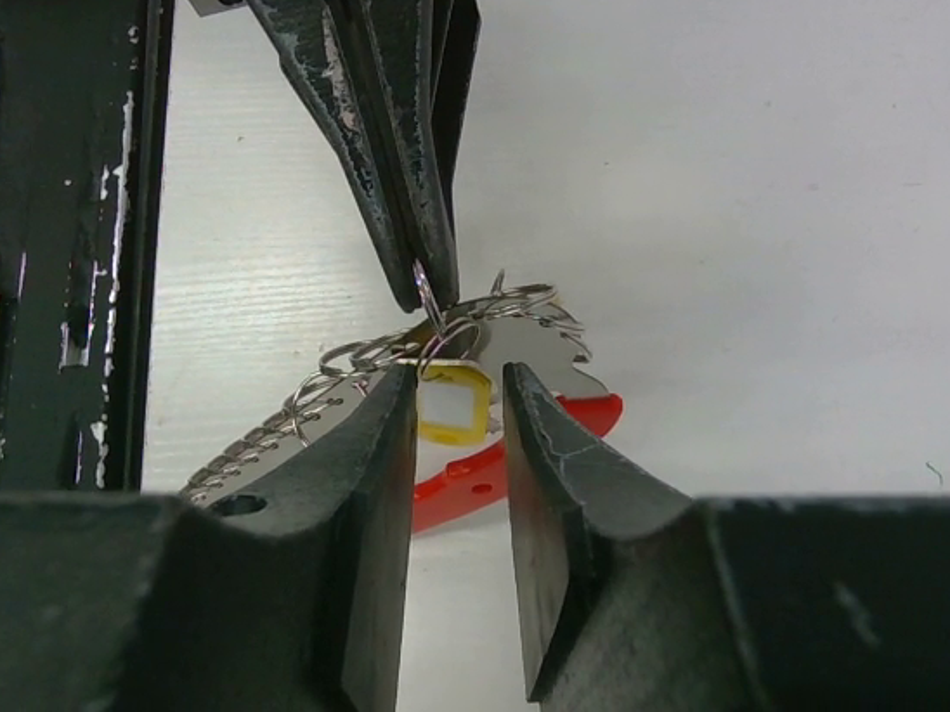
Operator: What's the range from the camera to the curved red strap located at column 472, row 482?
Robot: approx. 20.5cm
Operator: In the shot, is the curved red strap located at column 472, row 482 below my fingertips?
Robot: yes
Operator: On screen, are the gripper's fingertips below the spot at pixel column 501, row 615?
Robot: no
